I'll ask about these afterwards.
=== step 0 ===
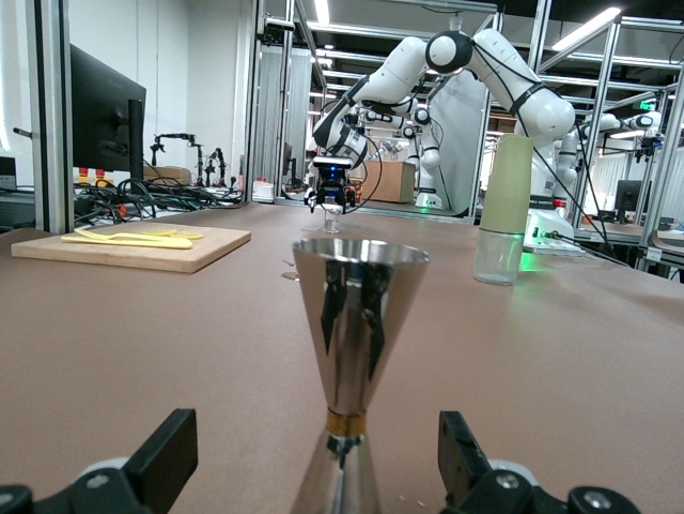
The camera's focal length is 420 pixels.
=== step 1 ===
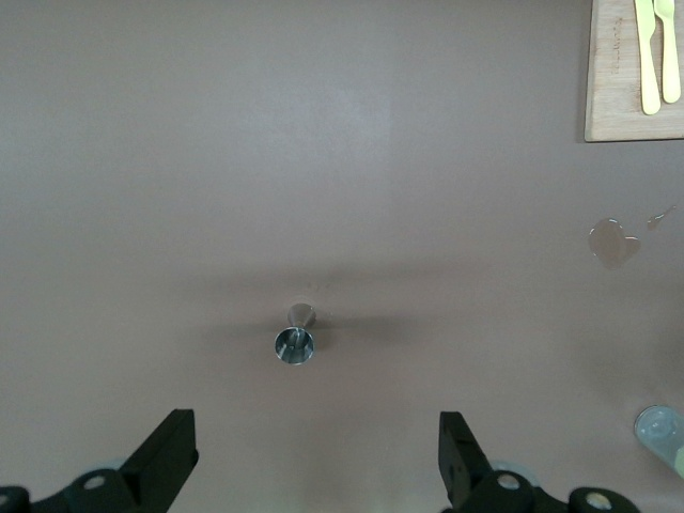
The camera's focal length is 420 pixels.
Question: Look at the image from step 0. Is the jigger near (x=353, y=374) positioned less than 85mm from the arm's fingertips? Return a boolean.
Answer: True

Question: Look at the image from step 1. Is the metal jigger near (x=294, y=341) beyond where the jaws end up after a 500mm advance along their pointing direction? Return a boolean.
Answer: False

